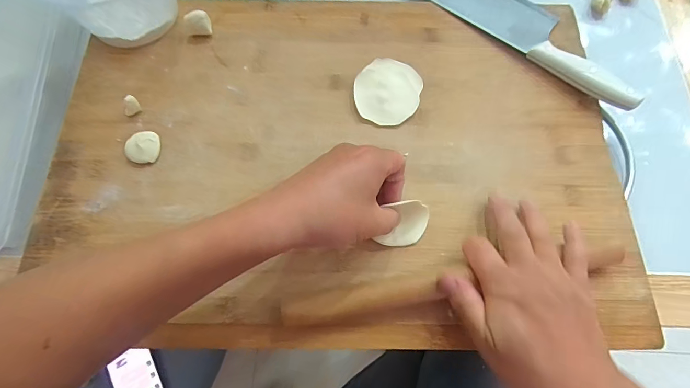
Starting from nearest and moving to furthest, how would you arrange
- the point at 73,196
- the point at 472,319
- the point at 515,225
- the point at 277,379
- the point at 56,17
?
the point at 472,319 < the point at 515,225 < the point at 73,196 < the point at 56,17 < the point at 277,379

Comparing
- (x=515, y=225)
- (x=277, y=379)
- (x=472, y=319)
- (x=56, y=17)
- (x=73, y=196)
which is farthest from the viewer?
(x=277, y=379)

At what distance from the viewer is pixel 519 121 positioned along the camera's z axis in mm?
392

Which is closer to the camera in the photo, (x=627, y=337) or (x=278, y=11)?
(x=627, y=337)

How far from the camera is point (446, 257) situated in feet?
1.117

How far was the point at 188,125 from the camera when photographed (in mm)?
385

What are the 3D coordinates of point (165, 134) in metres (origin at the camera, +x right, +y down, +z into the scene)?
(-0.186, -0.063, 0.379)

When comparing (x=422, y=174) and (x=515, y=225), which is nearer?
(x=515, y=225)

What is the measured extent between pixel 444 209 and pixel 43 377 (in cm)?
31.8

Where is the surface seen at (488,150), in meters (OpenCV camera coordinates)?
(0.151, -0.046, 0.379)

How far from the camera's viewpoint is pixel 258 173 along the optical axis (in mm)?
374

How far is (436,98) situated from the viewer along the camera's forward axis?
1.299 feet

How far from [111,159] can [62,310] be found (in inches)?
8.39

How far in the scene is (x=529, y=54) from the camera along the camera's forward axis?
402 millimetres

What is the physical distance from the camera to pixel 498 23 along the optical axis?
1.385 ft

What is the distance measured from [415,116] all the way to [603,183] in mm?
198

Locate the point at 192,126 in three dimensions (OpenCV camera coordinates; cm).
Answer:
(-16.1, -7.2, 38.6)

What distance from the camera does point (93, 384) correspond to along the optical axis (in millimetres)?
581

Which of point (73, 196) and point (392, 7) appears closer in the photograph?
point (73, 196)

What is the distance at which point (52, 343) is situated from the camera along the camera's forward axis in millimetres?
200

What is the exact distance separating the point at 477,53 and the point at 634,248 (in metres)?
0.254

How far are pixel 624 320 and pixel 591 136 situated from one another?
0.182 metres

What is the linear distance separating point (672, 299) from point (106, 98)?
61.2 centimetres
